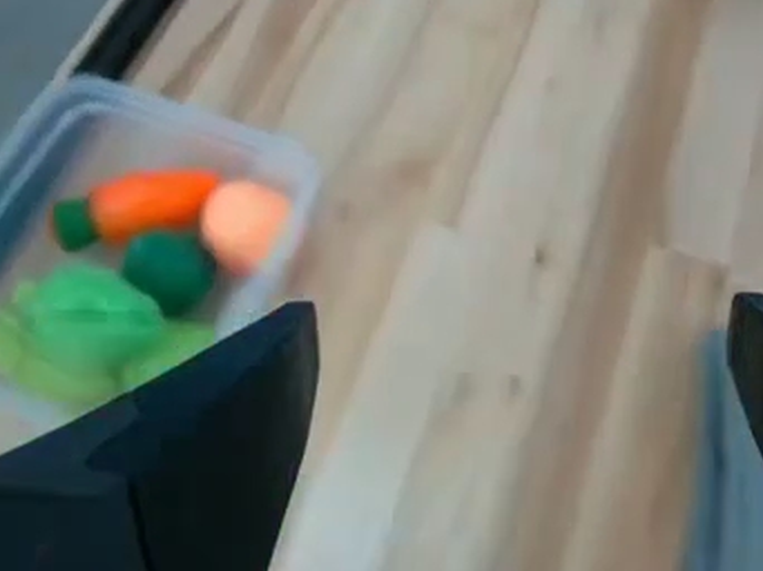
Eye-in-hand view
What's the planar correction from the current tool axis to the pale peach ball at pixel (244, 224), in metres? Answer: left by 0.119 m / down by 0.082 m
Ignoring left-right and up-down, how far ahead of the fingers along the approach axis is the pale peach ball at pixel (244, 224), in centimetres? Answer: about 25.2 cm
